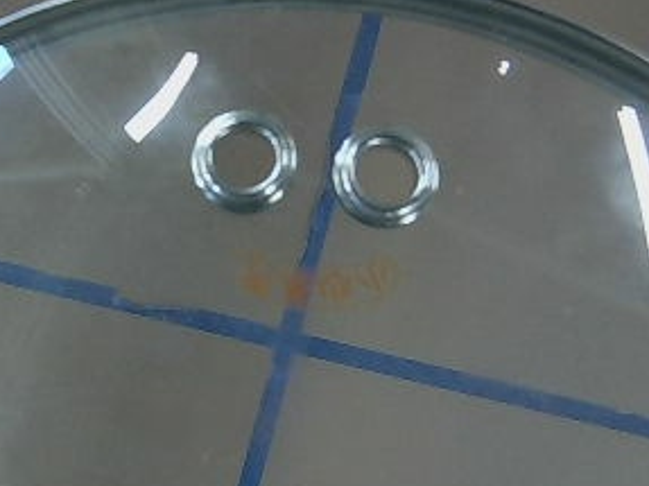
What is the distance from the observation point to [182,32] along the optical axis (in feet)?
0.648

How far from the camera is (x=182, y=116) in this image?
0.212 metres

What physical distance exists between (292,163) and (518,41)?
0.103m

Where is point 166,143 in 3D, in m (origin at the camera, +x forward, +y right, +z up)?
(0.216, -0.033, 0.021)

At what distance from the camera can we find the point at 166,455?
0.462 meters

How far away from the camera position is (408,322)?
47.3cm

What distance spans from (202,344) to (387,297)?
0.279 feet

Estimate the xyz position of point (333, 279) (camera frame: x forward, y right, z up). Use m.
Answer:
(0.460, 0.004, -0.016)

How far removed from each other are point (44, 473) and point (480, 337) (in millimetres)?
196

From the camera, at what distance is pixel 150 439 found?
0.457 meters

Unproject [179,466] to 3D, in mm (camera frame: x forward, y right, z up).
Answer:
(467, -65, -102)

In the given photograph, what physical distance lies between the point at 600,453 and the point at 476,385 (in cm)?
5.9

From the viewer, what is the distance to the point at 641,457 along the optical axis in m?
0.468

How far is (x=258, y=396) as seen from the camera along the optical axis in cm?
48.0

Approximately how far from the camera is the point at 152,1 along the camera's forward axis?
19.2cm

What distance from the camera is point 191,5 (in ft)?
0.630
